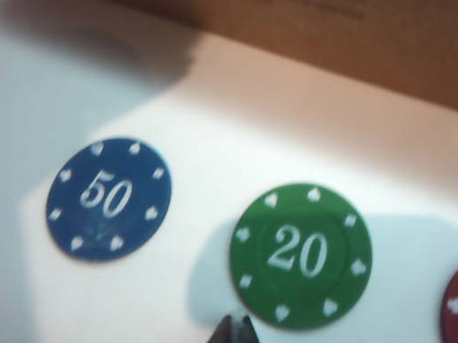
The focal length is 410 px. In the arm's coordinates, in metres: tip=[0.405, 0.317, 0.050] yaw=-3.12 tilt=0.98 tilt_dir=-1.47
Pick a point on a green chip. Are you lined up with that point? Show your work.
Green chip: pixel (301, 254)
Going straight down, the gripper lands at: (245, 320)
Error right in the image ≈ 0.014 m
Error up in the image ≈ 0.017 m
Image right, in the arm's axes = (cos(yaw), sin(yaw)) = (cos(-3.12), sin(-3.12)) = (-1.000, -0.022)
Image up, in the arm's axes = (-sin(yaw), cos(yaw)) = (0.022, -1.000)
Move = error right × image right + error up × image up = 0.014 × (-1.000, -0.022) + 0.017 × (0.022, -1.000) = (-0.014, -0.017) m
New position = tip + move = (0.405, 0.317) + (-0.014, -0.017) = (0.391, 0.300) m
Length of the move = √((-0.014)² + (-0.017)²) = 0.022 m
Lined up (within 0.02 m)? 0.022 ≥ 0.02, so no
